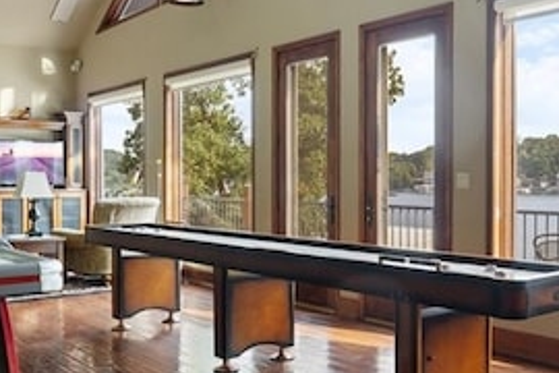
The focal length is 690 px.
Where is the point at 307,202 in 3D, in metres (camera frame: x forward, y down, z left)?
(6.42, 0.15, -0.27)

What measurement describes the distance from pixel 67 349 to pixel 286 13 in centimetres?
355

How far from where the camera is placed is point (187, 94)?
833 cm

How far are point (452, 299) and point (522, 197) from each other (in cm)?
233

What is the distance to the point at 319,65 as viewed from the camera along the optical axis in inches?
247

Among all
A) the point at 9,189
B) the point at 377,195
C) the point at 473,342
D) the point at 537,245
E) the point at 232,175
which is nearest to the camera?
the point at 473,342

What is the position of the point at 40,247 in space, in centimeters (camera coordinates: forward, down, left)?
(740, 64, 248)

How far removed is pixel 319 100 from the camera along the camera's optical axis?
20.5 ft

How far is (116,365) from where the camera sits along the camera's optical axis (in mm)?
4342

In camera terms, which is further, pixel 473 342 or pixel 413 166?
pixel 413 166

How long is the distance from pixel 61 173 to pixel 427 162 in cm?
669

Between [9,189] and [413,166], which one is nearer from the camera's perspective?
[413,166]

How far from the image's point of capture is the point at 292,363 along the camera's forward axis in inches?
170

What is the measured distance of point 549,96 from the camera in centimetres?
459

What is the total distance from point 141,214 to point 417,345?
518 centimetres

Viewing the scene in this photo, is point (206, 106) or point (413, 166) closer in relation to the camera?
point (413, 166)

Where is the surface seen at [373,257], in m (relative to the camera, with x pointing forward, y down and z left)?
(3.43, 0.36, -0.48)

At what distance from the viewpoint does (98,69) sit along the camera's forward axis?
1007 cm

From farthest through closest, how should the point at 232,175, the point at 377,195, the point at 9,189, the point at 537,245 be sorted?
1. the point at 9,189
2. the point at 232,175
3. the point at 377,195
4. the point at 537,245

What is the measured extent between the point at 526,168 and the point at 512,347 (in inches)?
48.1

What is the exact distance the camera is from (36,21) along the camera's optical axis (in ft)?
33.1

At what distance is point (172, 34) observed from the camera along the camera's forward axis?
8291 millimetres

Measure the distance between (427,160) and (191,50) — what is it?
144 inches
